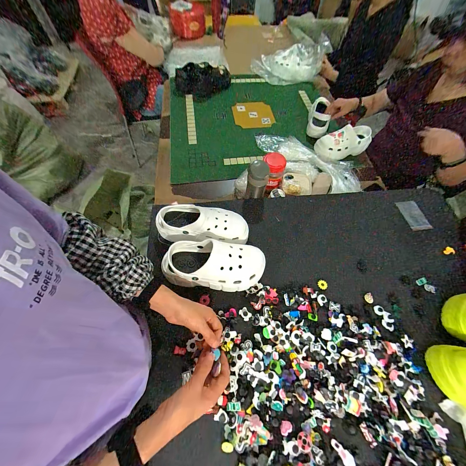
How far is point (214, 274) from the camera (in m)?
0.44
